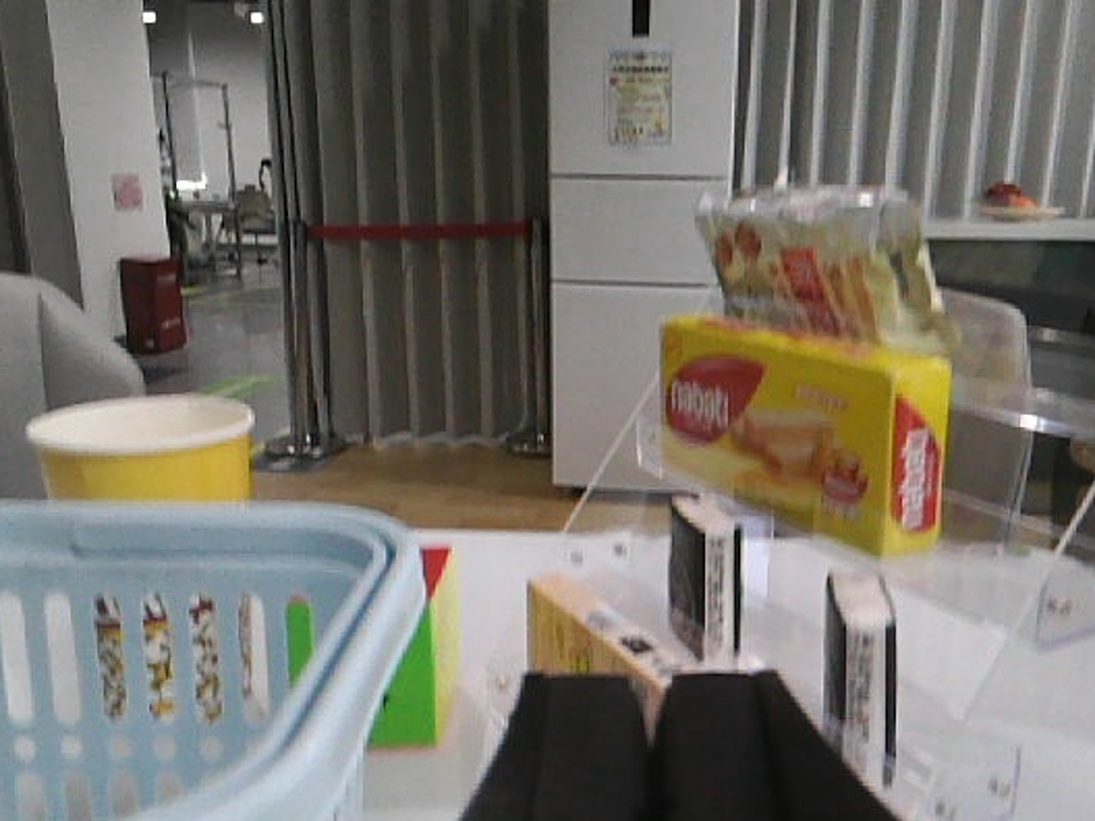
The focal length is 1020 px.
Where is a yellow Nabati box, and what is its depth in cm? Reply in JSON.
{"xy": [816, 430], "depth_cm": 50.5}
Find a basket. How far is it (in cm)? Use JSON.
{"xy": [185, 662], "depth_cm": 41.8}
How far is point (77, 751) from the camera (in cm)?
42.5
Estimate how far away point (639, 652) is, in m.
0.521
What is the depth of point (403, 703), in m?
0.584
